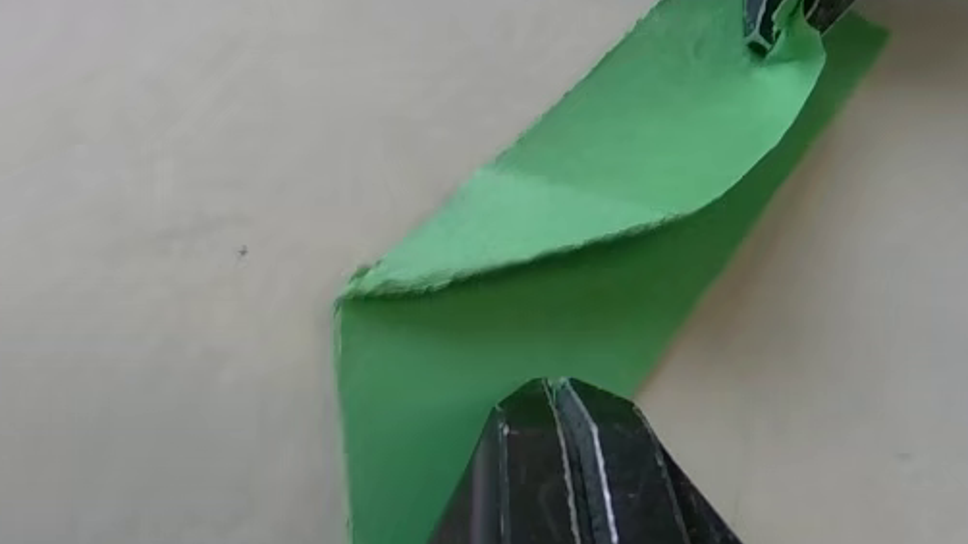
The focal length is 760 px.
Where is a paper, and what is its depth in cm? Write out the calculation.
Pixel: (544, 272)
Endpoints: (416, 230), (635, 388)
Apparent size = √((635 − 416)² + (388 − 230)²) = 270 px
True size ≈ 3.6 cm
Distance from the camera = focal length × true size ÷ apparent size = 760 × 3.6 ÷ 270 = 10.1 cm
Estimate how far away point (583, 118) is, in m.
0.12
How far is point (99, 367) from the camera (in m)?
0.09
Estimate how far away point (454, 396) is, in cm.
9.3
